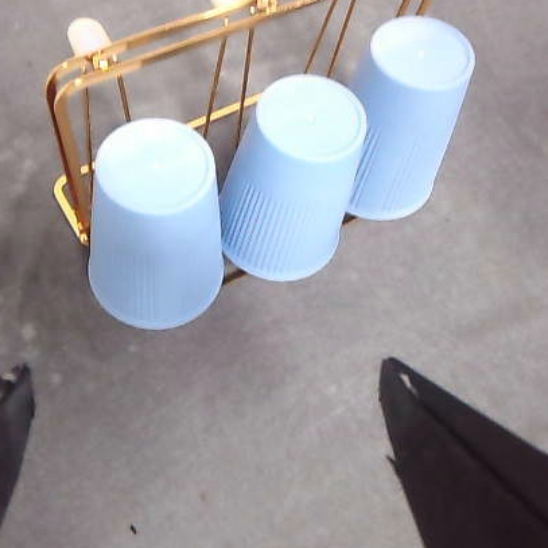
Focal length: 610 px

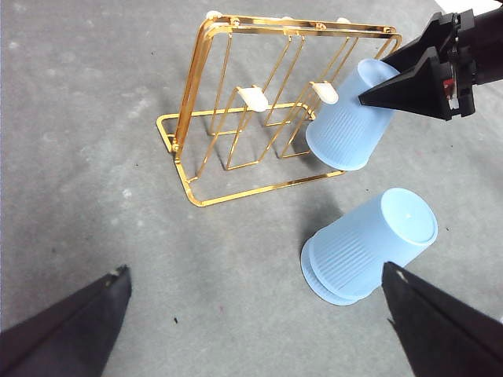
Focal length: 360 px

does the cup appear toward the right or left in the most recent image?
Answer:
Right.
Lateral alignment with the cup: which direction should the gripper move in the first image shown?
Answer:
Left.
